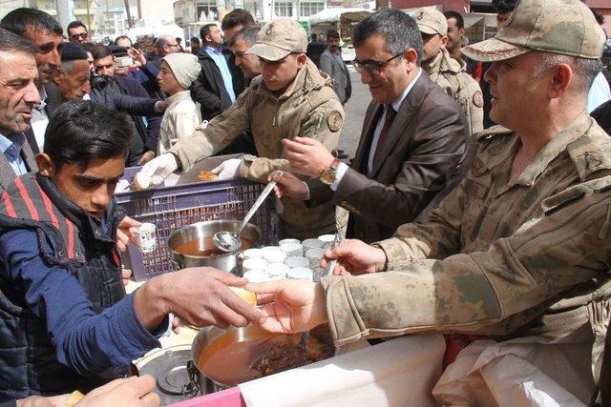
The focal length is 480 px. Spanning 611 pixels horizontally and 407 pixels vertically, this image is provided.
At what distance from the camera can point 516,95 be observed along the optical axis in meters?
1.53

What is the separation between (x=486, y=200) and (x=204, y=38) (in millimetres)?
6202

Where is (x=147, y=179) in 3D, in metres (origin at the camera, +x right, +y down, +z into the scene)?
(-0.92, -0.14, 2.80)

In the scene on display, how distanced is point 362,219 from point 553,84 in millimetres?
1488

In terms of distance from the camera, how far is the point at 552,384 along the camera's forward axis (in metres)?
1.10

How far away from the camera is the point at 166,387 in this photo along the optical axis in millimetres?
1728

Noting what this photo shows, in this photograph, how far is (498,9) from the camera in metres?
4.51

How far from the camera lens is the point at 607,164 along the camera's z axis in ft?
4.22

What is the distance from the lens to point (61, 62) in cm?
391

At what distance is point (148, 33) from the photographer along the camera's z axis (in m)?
31.0

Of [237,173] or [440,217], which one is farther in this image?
[237,173]

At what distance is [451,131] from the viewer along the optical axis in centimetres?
239

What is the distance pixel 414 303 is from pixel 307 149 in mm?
1295

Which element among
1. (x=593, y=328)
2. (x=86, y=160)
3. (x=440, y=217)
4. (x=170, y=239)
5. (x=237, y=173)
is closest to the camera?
(x=593, y=328)

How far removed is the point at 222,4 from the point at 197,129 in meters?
57.5

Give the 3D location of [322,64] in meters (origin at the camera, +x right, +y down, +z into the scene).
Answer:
(0.32, -2.68, 9.18)

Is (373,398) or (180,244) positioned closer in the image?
(373,398)

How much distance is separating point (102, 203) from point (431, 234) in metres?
1.23

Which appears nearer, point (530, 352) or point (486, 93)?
point (530, 352)

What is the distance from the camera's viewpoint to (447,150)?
2377 millimetres

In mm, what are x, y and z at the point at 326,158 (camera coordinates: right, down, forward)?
(110, -230, 2453)

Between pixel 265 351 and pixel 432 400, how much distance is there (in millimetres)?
639

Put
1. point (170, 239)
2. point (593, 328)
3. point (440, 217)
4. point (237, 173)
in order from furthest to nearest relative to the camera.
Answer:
point (237, 173) → point (170, 239) → point (440, 217) → point (593, 328)
